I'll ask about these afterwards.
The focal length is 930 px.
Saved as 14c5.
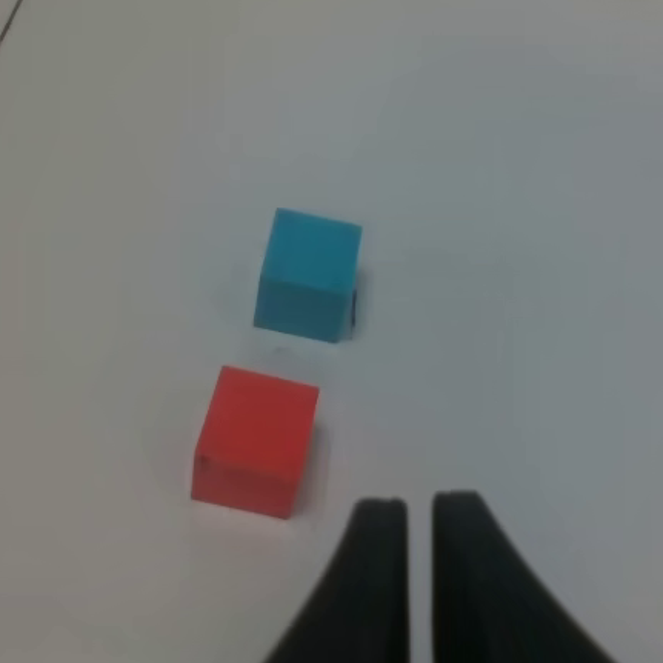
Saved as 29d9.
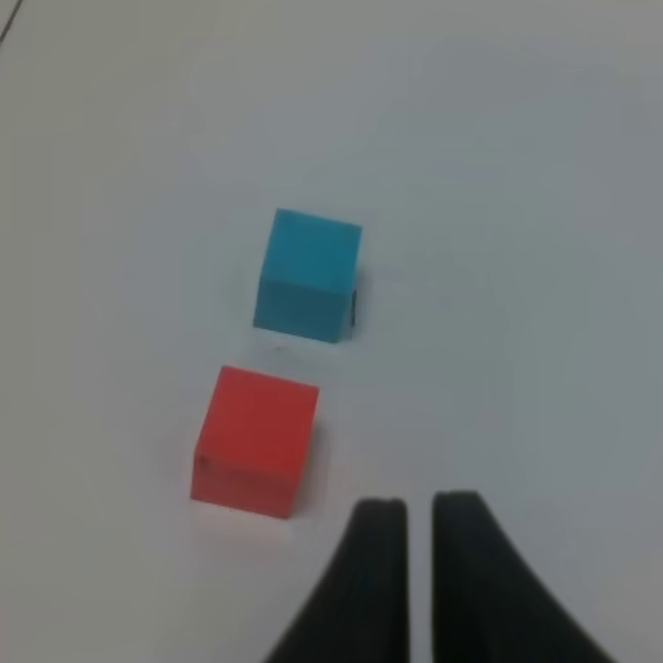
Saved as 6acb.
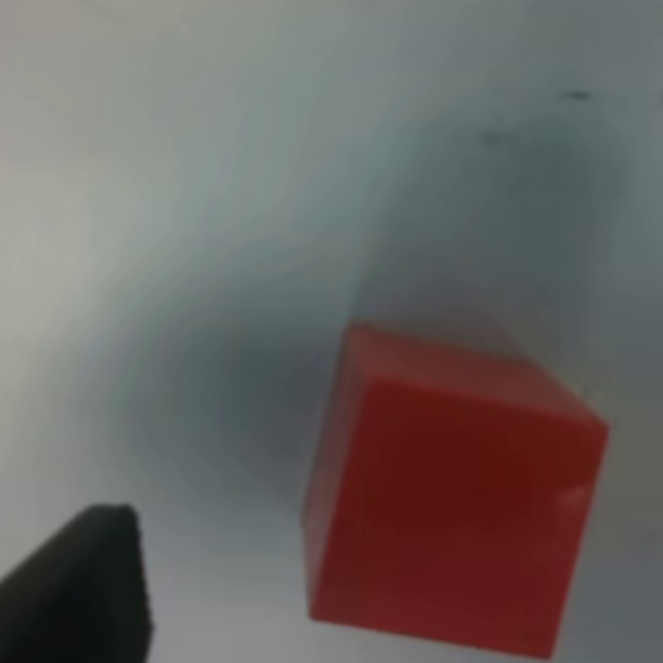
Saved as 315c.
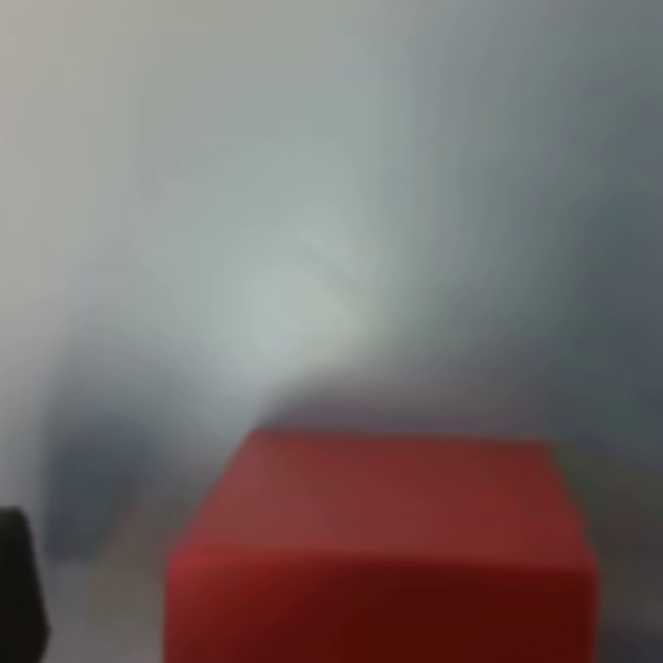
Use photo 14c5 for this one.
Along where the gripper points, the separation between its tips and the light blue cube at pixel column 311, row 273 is 29 cm.
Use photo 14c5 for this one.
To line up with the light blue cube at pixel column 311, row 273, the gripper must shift left.
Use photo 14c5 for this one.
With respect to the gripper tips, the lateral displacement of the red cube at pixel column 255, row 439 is 4 cm to the left.
